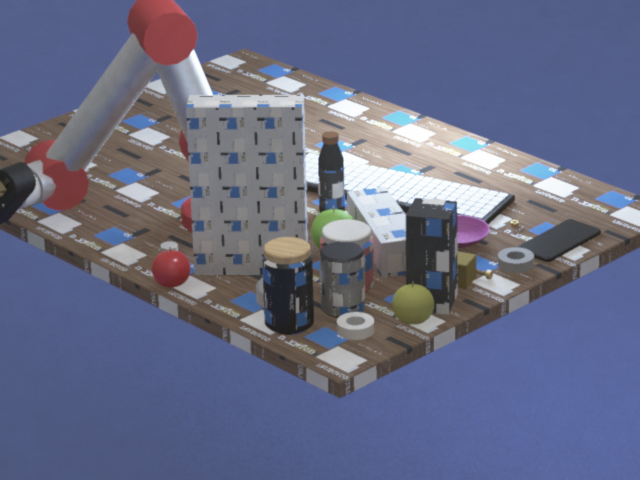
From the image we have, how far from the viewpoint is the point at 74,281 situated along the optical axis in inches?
239.97

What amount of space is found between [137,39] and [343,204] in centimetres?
50.2

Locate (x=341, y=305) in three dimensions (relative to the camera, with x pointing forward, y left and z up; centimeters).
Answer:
(390.4, -3.6, -10.8)

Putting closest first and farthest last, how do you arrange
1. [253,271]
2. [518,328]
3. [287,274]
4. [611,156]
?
[287,274]
[253,271]
[518,328]
[611,156]

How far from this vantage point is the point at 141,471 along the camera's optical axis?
5.25 m

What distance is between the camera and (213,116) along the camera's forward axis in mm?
3940

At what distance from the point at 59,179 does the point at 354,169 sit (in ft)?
1.85

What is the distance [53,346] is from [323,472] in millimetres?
898

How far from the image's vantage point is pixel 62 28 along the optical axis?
7.74 meters

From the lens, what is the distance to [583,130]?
22.610ft

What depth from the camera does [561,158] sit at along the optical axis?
6.72 metres

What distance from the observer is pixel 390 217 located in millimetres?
4106

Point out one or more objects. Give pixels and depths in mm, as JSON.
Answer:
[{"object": "box", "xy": [382, 228], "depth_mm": 4068}]

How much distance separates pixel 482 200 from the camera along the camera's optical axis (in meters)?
4.28

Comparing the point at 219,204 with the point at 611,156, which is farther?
the point at 611,156

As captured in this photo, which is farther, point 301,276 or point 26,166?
point 26,166

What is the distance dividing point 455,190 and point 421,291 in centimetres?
49.7

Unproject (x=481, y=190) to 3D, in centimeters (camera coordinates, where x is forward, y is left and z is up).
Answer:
(431.7, -29.5, 9.0)
